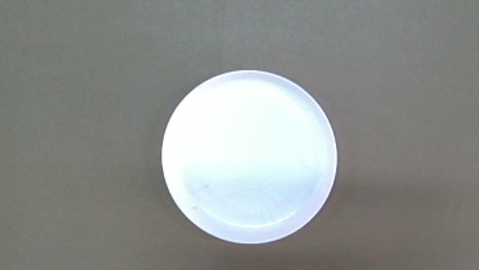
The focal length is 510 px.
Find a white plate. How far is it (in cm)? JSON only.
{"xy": [248, 146], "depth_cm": 54.8}
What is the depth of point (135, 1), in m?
0.524
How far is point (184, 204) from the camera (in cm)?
55.5
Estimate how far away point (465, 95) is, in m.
0.549
